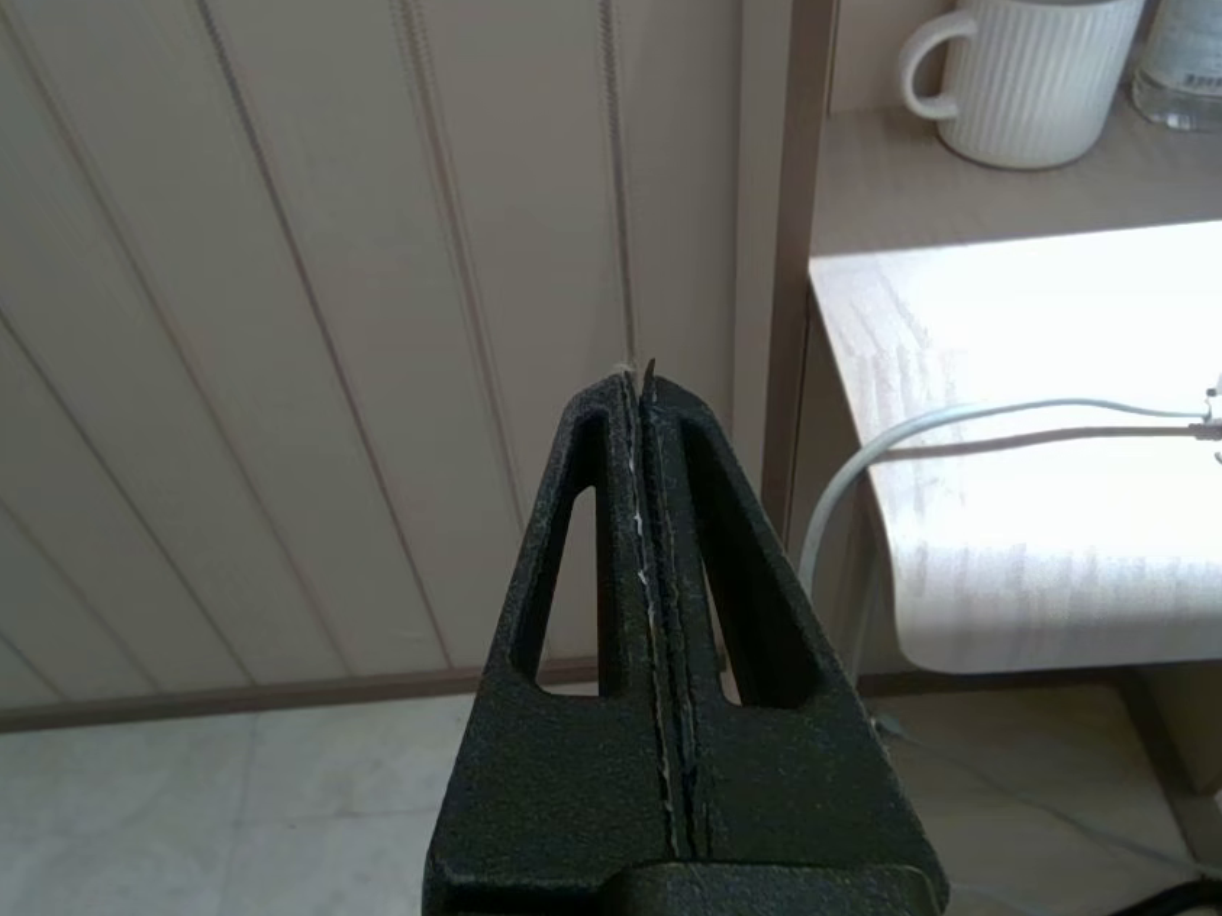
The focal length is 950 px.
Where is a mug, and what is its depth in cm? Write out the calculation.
Location: (1056, 28)
Endpoints: (934, 20), (1118, 80)
Span in pixels = sqrt((1118 - 934)^2 + (80 - 20)^2) = 194 px
Real span ≈ 10.0 cm
Distance from the camera = focal length * real span / span in pixels = 950 * 10.0 / 194 = 49.0 cm
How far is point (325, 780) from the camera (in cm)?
106.2
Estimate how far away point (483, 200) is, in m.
0.666
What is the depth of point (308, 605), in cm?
100.6
